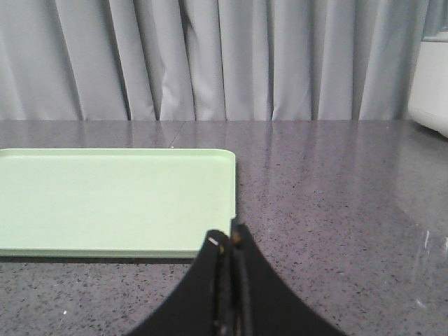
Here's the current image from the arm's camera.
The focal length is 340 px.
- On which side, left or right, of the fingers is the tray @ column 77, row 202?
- Left.
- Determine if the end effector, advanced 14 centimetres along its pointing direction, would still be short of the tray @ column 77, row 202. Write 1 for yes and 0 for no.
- 1
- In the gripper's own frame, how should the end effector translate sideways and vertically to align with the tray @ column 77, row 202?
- 16.3 centimetres left, 10.6 centimetres down.
